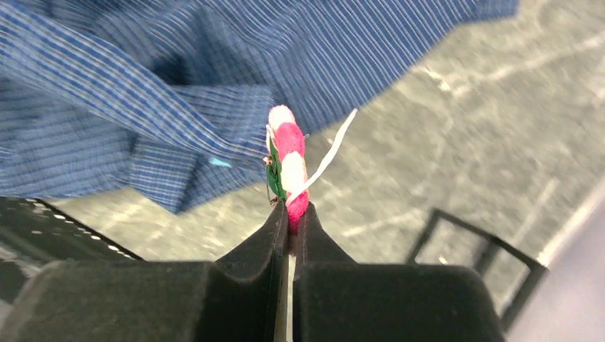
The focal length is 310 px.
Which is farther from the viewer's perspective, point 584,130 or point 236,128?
point 584,130

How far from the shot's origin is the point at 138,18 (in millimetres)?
237

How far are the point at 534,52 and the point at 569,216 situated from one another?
177 millimetres

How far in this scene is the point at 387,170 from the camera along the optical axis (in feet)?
1.031

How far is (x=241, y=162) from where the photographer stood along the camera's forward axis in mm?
191

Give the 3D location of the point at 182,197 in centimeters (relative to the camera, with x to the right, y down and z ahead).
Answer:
(-12.0, 2.7, 29.3)

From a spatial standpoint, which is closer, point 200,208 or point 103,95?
point 103,95

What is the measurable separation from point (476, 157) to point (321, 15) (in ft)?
0.681

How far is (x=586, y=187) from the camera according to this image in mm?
321

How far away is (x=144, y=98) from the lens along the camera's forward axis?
0.174 meters

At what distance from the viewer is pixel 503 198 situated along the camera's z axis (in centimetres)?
32.2

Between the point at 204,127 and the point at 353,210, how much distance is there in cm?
19.0

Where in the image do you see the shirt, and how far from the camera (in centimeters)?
[143,71], 17.3 centimeters

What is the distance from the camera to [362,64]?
0.952 ft

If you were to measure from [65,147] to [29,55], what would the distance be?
5.18 inches

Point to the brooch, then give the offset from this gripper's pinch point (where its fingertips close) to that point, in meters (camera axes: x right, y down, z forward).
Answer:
(289, 160), offset (-0.002, -0.022, -0.023)

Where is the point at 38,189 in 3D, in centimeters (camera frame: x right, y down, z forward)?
(-24.1, 1.7, 27.3)

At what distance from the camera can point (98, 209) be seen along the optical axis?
313 millimetres
